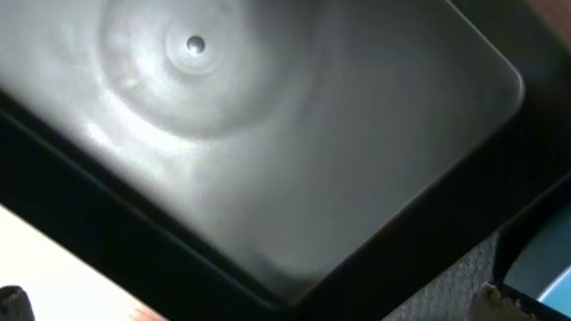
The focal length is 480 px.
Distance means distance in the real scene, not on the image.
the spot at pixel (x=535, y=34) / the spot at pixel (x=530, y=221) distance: 3.9 inches.
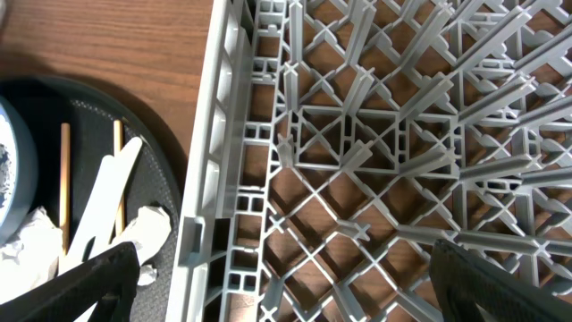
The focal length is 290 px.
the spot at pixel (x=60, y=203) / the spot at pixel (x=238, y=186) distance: 6.9 inches.
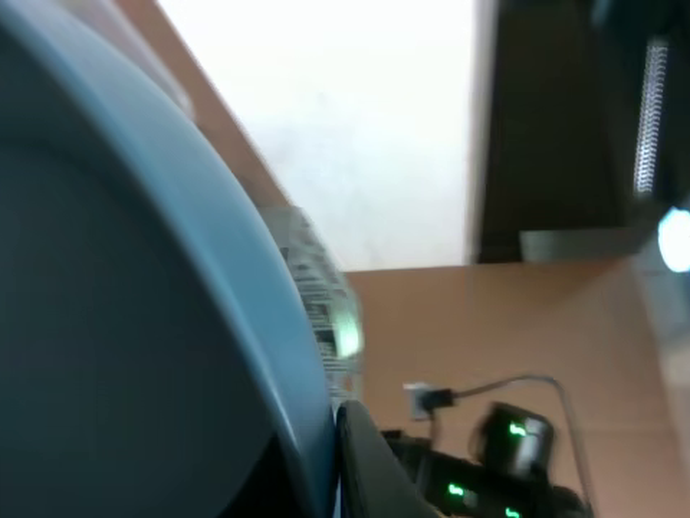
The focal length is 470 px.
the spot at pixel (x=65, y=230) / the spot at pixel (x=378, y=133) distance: 26.8 inches.
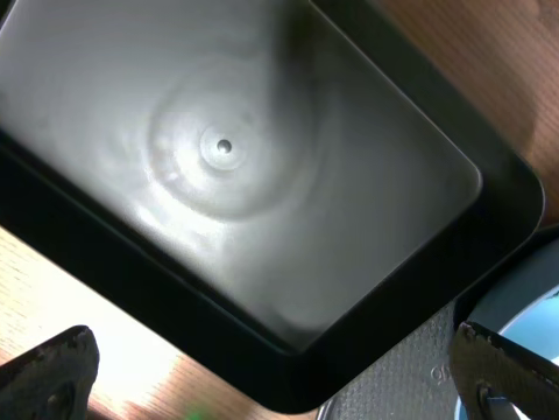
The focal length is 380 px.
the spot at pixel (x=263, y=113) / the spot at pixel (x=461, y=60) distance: 4.1 inches.
